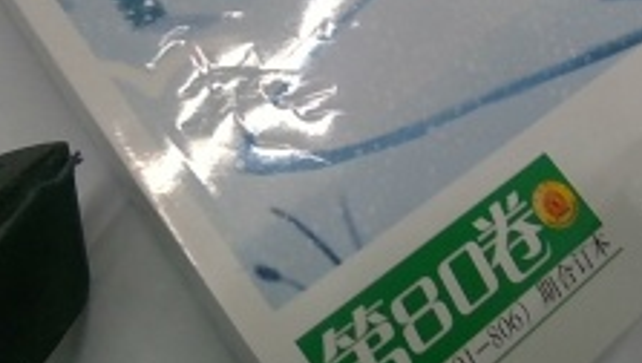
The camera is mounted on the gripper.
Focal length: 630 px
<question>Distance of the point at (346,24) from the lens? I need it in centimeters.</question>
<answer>11.1</answer>
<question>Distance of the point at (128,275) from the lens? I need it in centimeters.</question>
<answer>9.8</answer>
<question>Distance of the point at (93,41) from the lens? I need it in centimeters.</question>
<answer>10.3</answer>
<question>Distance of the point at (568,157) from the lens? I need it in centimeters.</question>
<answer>10.8</answer>
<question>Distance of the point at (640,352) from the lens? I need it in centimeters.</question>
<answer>10.3</answer>
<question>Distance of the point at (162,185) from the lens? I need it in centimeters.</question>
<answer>9.7</answer>
